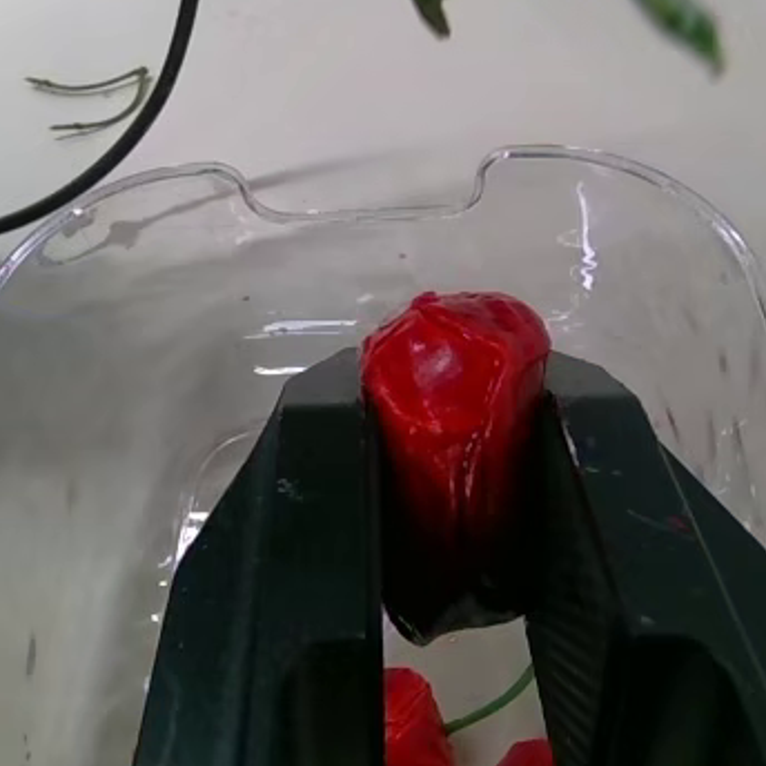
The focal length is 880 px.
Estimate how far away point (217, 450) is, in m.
0.23
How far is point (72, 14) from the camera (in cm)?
38.1
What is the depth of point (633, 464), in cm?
6.8
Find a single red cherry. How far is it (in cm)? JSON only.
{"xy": [450, 395], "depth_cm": 7.3}
